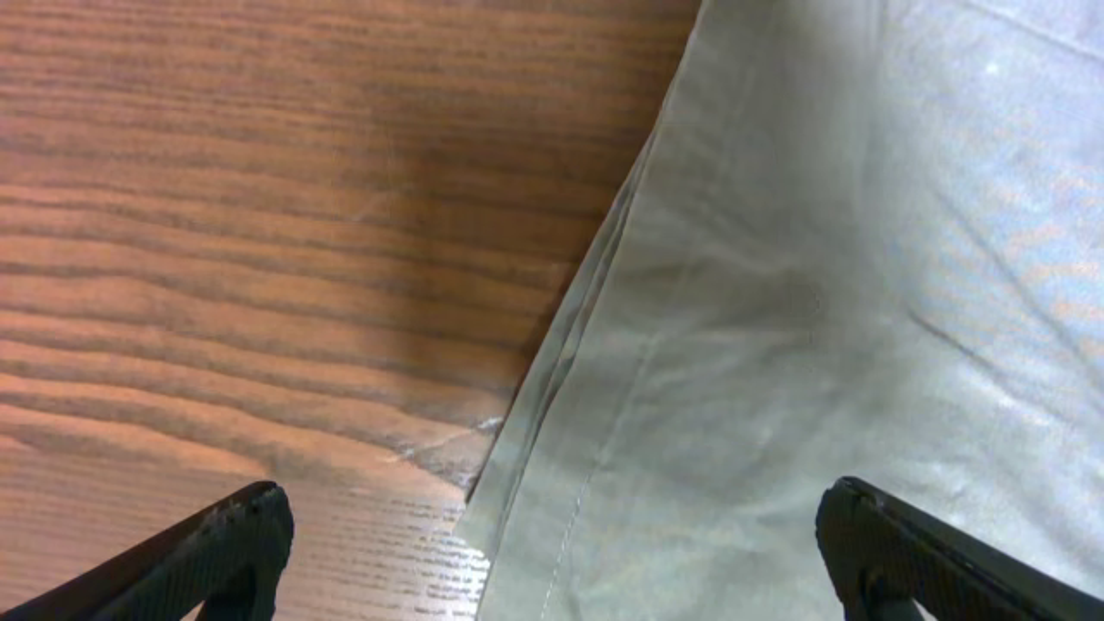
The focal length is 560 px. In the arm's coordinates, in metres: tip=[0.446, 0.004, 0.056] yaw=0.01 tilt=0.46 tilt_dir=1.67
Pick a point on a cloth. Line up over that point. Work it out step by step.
Cloth: pixel (830, 318)
Where the gripper would land: (563, 431)
Offset right in the picture ~ 0.074 m
Offset up in the picture ~ 0.033 m
Picture right, in the arm's axes = (cos(yaw), sin(yaw)) = (cos(0.01), sin(0.01)) = (1.000, 0.010)
Picture up, in the arm's axes = (-sin(yaw), cos(yaw)) = (-0.010, 1.000)
Move = offset right * picture right + offset up * picture up = 0.074 * (1.000, 0.010) + 0.033 * (-0.010, 1.000) = (0.074, 0.034) m
New position = tip + move = (0.446, 0.004) + (0.074, 0.034) = (0.520, 0.038) m
Distance to move = sqrt(0.074**2 + 0.034**2) = 0.081 m
Lined up before moving (within 0.02 m)? 0.081 >= 0.02, so no
